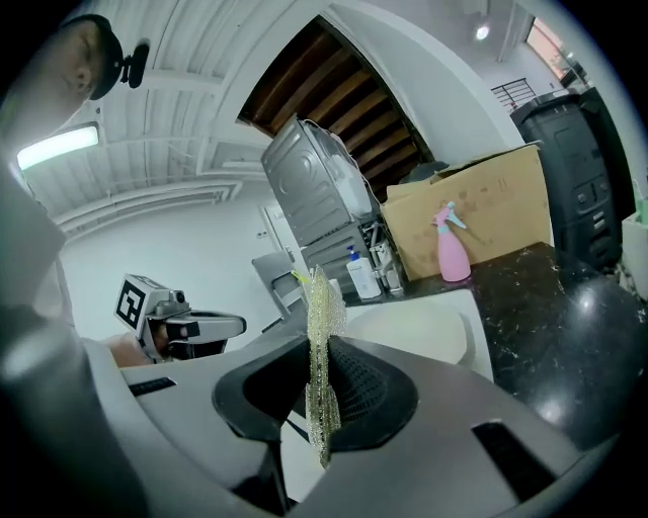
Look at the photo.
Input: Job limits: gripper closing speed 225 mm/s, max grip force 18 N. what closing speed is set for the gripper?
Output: 225 mm/s
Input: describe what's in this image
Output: A fisheye view from a gripper holding a sparkly mesh item near a dark counter with bottles and a cardboard box, while a person in a dark cap stands at the left and another handheld device is visible.
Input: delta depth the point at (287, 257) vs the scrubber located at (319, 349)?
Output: Around 99.5 in deeper.
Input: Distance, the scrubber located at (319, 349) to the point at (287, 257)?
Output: Straight line: 102.3 in.
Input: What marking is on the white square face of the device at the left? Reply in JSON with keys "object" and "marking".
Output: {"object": "handheld device", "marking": "black and white square fiducial-style tag"}
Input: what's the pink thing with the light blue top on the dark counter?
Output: It's a spray bottle.
